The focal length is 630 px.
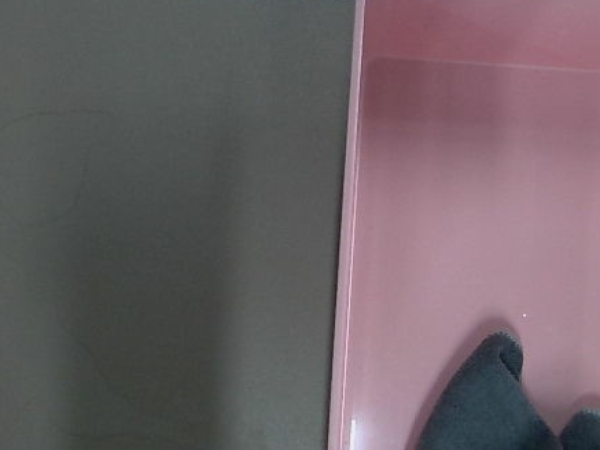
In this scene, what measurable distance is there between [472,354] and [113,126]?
0.259 metres

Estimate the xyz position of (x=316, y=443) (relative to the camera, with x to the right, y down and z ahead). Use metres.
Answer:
(0.010, 0.134, 0.388)

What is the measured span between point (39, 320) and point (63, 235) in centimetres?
5.4

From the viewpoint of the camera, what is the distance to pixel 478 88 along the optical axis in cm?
39.1

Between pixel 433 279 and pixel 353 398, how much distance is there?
0.289 ft

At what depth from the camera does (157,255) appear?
0.395m

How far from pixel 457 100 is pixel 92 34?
229mm

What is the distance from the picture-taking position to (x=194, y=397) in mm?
392

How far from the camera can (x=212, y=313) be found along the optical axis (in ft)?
1.289

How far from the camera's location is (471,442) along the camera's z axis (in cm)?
36.0

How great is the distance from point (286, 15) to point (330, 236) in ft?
0.460

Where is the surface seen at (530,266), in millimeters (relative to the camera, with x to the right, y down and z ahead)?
(143, 26, 387)

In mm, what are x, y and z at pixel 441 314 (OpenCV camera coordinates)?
(87, 56, 387)

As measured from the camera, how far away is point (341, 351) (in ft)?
0.961

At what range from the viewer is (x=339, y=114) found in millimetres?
393

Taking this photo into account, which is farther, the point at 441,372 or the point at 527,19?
the point at 441,372

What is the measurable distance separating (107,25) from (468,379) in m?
0.306

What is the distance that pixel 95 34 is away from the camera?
0.399m

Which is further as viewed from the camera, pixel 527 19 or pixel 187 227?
pixel 187 227

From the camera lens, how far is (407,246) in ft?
1.276
